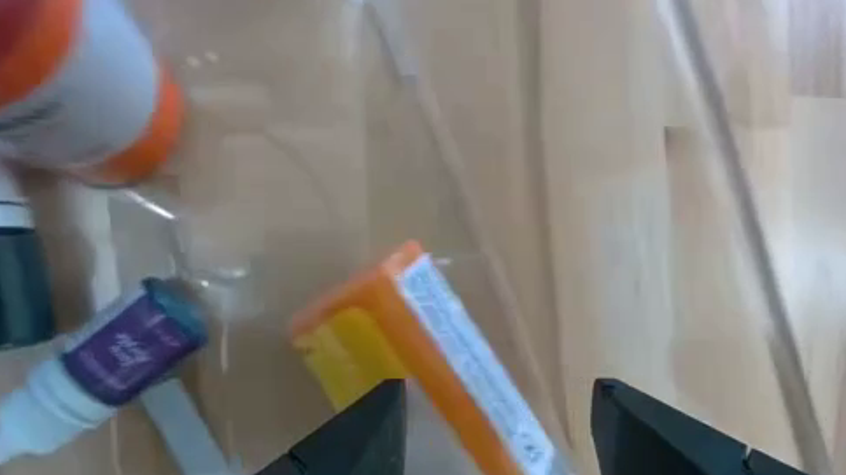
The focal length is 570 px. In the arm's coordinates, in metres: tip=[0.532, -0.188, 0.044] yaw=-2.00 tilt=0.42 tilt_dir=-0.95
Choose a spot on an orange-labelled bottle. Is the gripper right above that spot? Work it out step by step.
Orange-labelled bottle: at (459, 437)
Going straight down, the gripper lands at: (498, 404)
Offset right in the picture ~ -0.008 m
Offset up in the picture ~ -0.006 m
Picture right, in the arm's axes = (cos(yaw), sin(yaw)) = (cos(-2.00), sin(-2.00)) = (-0.416, -0.909)
Picture up, in the arm's axes = (-sin(yaw), cos(yaw)) = (0.909, -0.416)
Move = offset right * picture right + offset up * picture up = -0.008 * (-0.416, -0.909) + (-0.006) * (0.909, -0.416) = (-0.002, 0.010) m
Target = tip + move = (0.532, -0.188) + (-0.002, 0.010) = (0.530, -0.178) m
Length of the move = sqrt((-0.002)**2 + 0.010**2) = 0.010 m
Lined up (within 0.02 m)? 0.010 < 0.02, so yes
